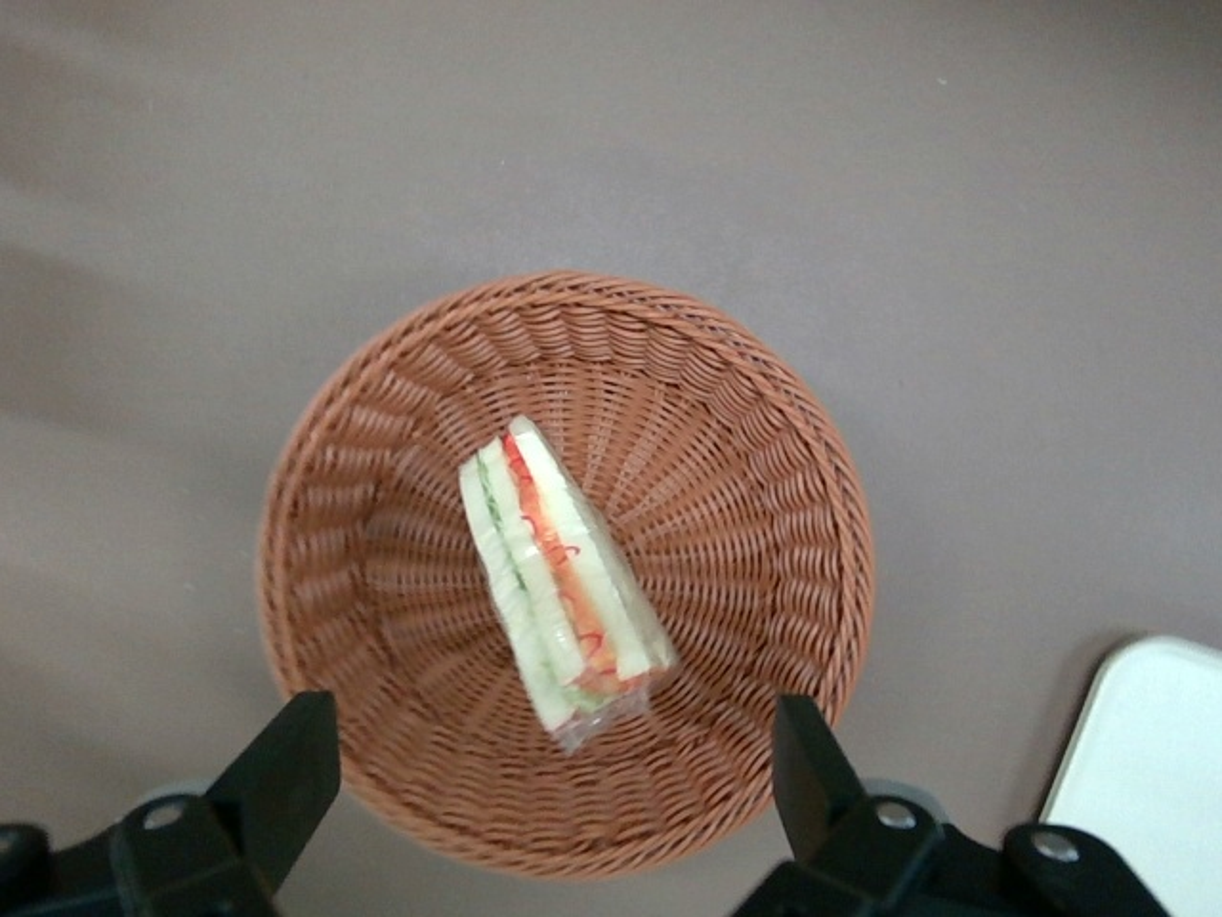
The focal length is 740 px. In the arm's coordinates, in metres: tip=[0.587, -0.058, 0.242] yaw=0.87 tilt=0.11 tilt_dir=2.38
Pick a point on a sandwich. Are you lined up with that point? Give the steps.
Sandwich: at (560, 575)
Where the gripper would land: (582, 580)
Error right in the image ~ -0.010 m
Error up in the image ~ 0.001 m
Image right, in the arm's axes = (cos(yaw), sin(yaw)) = (cos(0.87), sin(0.87)) = (0.645, 0.764)
Image up, in the arm's axes = (-sin(yaw), cos(yaw)) = (-0.764, 0.645)
Move = error right * image right + error up * image up = -0.010 * (0.645, 0.764) + 0.001 * (-0.764, 0.645) = (-0.007, -0.007) m
Target = tip + move = (0.587, -0.058) + (-0.007, -0.007) = (0.580, -0.065) m
Length of the move = sqrt((-0.007)**2 + (-0.007)**2) = 0.010 m
Lined up (within 0.02 m)? 0.010 < 0.02, so yes
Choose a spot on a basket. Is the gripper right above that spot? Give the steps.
Basket: at (764, 461)
Where the gripper would land: (582, 580)
Error right in the image ~ 0.090 m
Error up in the image ~ 0.043 m
Image right, in the arm's axes = (cos(yaw), sin(yaw)) = (cos(0.87), sin(0.87)) = (0.645, 0.764)
Image up, in the arm's axes = (-sin(yaw), cos(yaw)) = (-0.764, 0.645)
Move = error right * image right + error up * image up = 0.090 * (0.645, 0.764) + 0.043 * (-0.764, 0.645) = (0.025, 0.096) m
Target = tip + move = (0.587, -0.058) + (0.025, 0.096) = (0.612, 0.038) m
Length of the move = sqrt(0.025**2 + 0.096**2) = 0.099 m
Lined up (within 0.02 m)? 0.099 >= 0.02, so no
